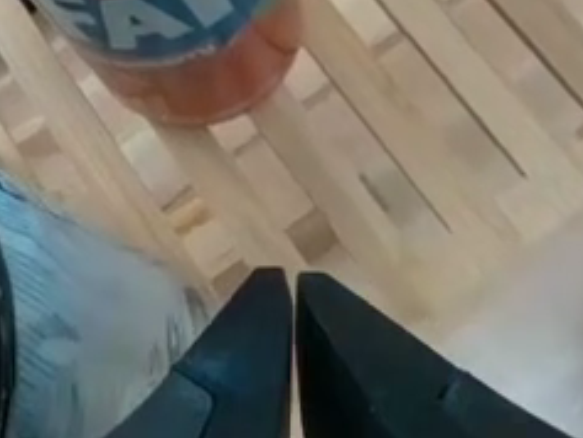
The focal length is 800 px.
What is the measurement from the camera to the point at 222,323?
87mm

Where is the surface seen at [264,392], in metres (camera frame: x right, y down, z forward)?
(-0.003, 0.015, 0.071)

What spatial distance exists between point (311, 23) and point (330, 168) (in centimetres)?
4.6

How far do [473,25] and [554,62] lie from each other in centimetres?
2.7

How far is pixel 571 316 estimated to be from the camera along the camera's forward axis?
15.38 inches

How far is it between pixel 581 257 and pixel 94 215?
0.25m

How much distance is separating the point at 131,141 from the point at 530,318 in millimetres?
230

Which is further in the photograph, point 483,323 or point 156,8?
point 483,323

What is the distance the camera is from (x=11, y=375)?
0.262 feet

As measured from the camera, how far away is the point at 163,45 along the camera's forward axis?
171mm

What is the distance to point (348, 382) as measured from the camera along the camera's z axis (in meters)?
0.08

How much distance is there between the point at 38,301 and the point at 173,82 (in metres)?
0.12

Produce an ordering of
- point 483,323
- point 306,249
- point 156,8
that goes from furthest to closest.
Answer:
1. point 483,323
2. point 306,249
3. point 156,8

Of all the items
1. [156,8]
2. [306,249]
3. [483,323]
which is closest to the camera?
[156,8]

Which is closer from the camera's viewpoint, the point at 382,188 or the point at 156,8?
the point at 156,8

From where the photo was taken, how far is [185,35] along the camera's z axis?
0.17 metres

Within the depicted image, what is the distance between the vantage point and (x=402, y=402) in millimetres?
70

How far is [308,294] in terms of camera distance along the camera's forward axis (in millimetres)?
97

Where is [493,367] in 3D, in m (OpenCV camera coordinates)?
(0.093, 0.069, 0.389)

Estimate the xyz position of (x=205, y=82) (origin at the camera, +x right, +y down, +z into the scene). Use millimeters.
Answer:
(-22, -35, 200)

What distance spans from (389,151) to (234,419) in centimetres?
17.9

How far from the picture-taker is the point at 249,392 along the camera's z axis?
0.233ft
